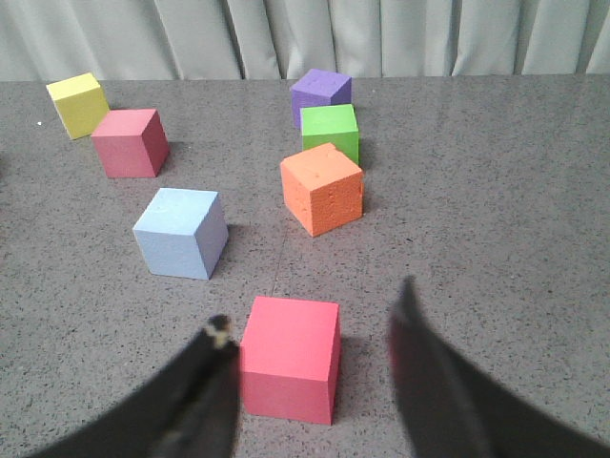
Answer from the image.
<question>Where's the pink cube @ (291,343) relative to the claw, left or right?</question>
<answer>Should be left.</answer>
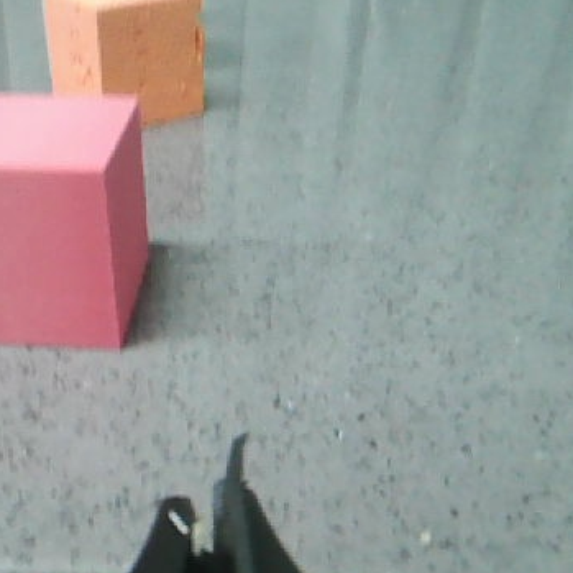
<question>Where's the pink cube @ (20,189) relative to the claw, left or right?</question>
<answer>Should be left.</answer>
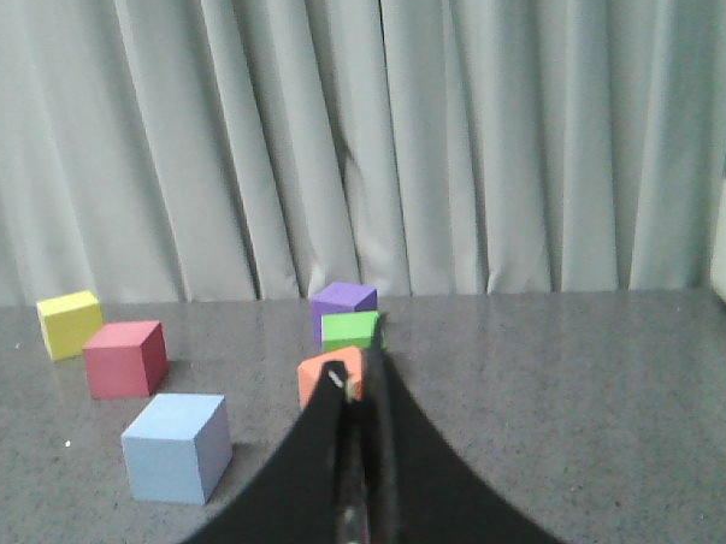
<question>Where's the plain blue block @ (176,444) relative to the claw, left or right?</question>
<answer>Should be left.</answer>
